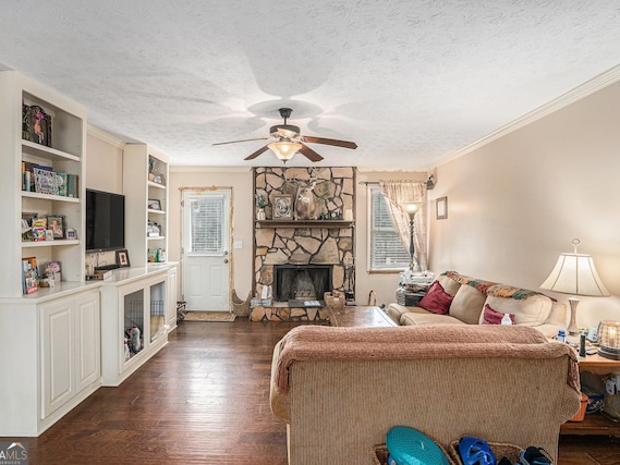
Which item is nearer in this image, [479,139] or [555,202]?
[555,202]

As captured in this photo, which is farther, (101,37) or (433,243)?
(433,243)

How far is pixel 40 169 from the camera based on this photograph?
2.75m

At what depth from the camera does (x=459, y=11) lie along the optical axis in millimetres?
1746

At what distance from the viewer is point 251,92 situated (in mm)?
2721

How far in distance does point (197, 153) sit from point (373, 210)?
115 inches

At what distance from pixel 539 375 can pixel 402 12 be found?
5.95ft

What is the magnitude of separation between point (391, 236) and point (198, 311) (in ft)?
11.4

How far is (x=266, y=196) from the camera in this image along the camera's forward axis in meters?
5.93

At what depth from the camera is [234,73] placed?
2.41 metres

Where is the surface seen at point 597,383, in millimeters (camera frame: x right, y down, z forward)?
(2052, 1081, 2580)

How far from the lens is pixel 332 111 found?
10.5 feet

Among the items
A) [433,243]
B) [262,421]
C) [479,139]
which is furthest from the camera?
[433,243]

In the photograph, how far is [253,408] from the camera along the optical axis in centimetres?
285

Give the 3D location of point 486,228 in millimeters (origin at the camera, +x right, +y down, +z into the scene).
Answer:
(2025, -50, 4142)

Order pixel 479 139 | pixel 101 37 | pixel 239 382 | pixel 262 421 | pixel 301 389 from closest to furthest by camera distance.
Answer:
pixel 301 389 → pixel 101 37 → pixel 262 421 → pixel 239 382 → pixel 479 139

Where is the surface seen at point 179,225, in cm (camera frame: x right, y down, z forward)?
(-218, -11, 600)

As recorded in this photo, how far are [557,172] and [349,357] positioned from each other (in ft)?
8.58

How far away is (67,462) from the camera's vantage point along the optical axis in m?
2.18

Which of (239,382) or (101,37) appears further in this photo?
(239,382)

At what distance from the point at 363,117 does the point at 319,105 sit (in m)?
0.53

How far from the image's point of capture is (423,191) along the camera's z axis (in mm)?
5977

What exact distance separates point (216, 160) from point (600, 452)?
5.15 metres
